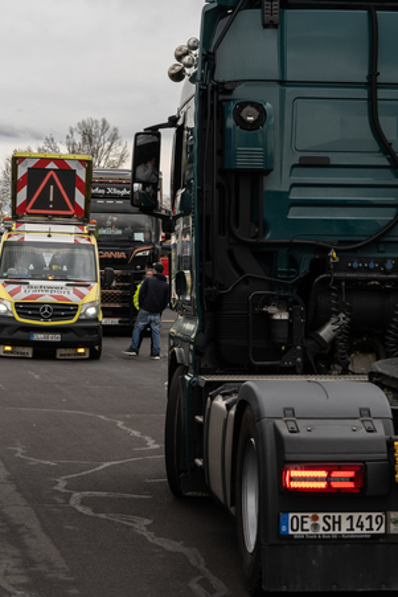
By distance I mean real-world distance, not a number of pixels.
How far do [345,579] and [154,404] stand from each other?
9.46m

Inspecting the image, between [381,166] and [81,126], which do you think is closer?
[381,166]

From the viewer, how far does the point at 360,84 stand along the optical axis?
712cm

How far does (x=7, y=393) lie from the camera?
14977 mm

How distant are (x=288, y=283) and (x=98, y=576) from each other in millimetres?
2281

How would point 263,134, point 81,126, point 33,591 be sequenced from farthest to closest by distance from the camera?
point 81,126, point 263,134, point 33,591

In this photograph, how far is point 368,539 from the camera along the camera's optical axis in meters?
4.81

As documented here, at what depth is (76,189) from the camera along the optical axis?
22535mm

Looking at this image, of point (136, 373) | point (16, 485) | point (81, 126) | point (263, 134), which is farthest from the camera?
point (81, 126)

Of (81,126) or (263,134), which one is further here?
(81,126)

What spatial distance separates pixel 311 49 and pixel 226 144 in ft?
3.00

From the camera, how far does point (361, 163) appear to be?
23.1ft

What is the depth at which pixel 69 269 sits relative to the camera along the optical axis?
852 inches

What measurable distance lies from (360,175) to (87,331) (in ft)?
47.8

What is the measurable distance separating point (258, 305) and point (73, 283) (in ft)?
48.3

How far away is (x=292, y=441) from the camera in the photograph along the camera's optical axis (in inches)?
191

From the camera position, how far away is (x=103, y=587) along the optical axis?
18.3 ft

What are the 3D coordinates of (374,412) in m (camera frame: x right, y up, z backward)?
(0.81, -0.52, -4.98)

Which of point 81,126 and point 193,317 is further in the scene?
point 81,126

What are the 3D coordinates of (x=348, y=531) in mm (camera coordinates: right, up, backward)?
(663, -1033, -4805)

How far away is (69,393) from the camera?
50.1 ft

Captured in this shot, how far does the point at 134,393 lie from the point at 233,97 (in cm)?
898

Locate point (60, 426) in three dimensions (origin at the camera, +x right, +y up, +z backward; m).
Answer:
(-1.50, -1.39, -11.81)
